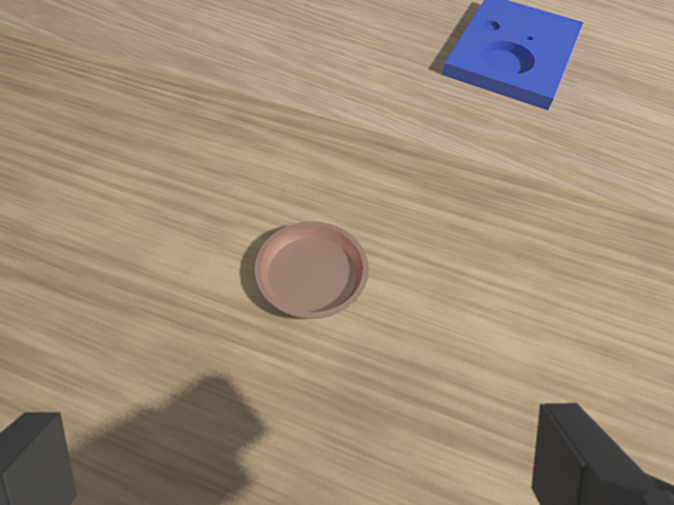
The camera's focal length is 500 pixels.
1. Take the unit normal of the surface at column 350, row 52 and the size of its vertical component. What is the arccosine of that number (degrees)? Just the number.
0
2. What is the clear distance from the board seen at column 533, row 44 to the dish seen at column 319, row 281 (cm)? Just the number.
15.0
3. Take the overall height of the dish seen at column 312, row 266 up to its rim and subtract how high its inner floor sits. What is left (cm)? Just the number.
0.6
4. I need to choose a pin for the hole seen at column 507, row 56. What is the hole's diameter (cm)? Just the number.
3.6
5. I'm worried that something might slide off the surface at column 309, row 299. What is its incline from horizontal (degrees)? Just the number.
0
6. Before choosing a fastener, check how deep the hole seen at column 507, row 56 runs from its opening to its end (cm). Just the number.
0.7
